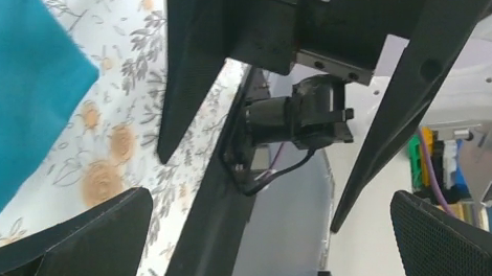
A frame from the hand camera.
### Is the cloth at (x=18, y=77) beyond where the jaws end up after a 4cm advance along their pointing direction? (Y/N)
Y

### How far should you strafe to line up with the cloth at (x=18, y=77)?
That's 14.1cm to the left.

